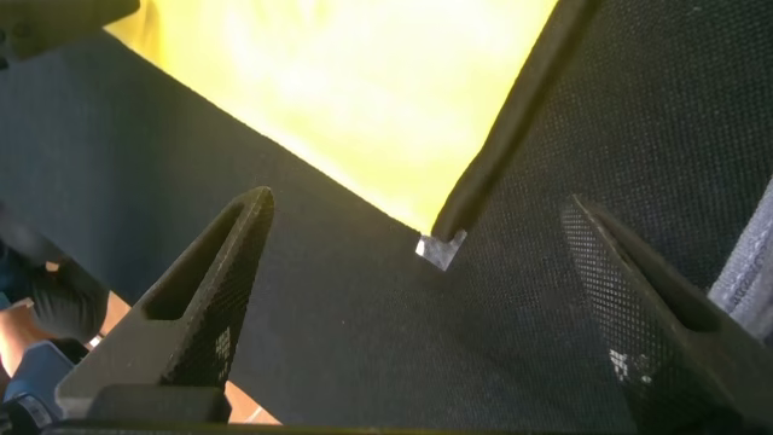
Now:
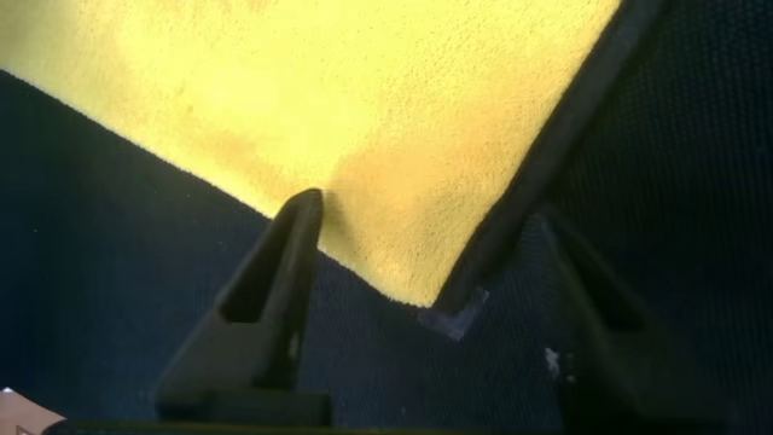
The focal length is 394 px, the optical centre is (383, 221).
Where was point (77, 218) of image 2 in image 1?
[192, 174]
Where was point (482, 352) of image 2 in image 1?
[461, 280]
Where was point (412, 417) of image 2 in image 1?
[409, 334]
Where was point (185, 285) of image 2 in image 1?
hidden
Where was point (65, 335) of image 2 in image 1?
[172, 263]
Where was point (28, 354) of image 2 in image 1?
[145, 277]
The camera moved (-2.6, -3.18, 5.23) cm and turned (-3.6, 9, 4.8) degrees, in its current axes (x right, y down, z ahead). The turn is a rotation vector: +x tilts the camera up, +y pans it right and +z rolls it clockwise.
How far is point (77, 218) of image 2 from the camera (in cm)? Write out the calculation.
In image 1: (192, 174)
Lens distortion: small
With the camera's turn undone = (192, 174) rotated by (3.6, -9, -4.8) degrees = (101, 164)
Shift in y = 164 - 218 = -54 px
Pixels from centre = 164 - 221 = -57 px
Depth = (focal length * move down - pixels from centre * move ahead) / shift = (394 * (-3.18) - (-57) * 5.23) / (-54) = (-1252.92 - (-298.11)) / (-54) = -954.81 / (-54) = 17.7 cm
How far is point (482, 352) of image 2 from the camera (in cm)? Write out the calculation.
In image 1: (461, 280)
Lens distortion: small
With the camera's turn undone = (461, 280) rotated by (3.6, -9, -4.8) degrees = (401, 250)
Shift in y = 250 - 352 = -102 px
Pixels from centre = 250 - 221 = 29 px
Depth = (focal length * move down - pixels from centre * move ahead) / shift = (394 * (-3.18) - 29 * 5.23) / (-102) = (-1252.92 - 151.67) / (-102) = -1404.59 / (-102) = 13.8 cm
